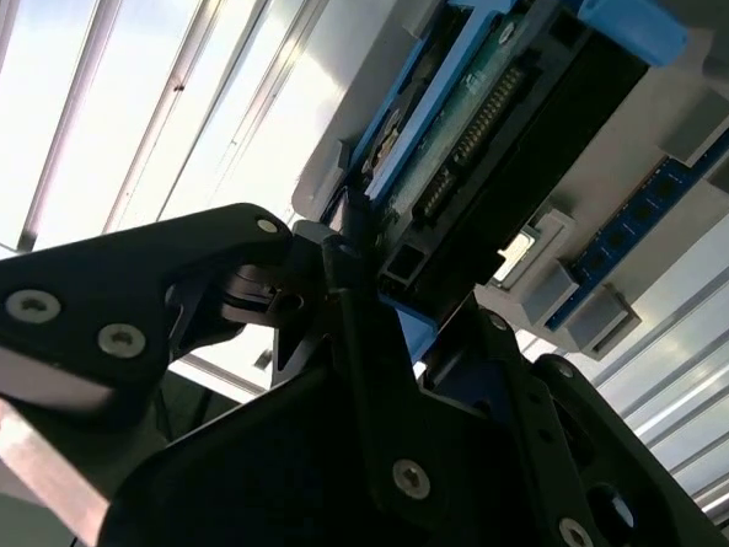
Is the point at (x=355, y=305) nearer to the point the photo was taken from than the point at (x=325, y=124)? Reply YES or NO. YES
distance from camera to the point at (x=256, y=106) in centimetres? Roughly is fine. 24 cm
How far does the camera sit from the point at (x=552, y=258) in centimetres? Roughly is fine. 28 cm
